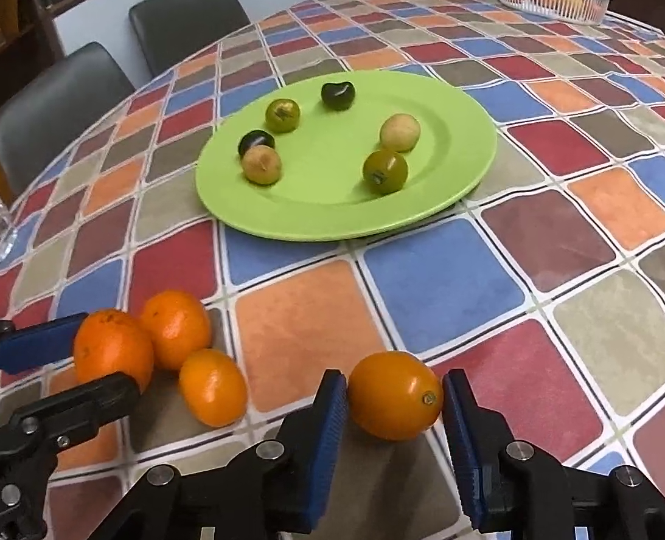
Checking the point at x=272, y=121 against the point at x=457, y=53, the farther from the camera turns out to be the point at x=457, y=53.
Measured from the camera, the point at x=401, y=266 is 197 mm away.
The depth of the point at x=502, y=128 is 267 mm.
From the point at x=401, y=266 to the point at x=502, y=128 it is 166 mm.
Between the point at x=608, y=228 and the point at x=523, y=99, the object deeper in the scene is the point at x=523, y=99.
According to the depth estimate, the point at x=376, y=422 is 113 mm from the camera.
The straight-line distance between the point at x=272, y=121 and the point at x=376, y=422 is 250 mm.
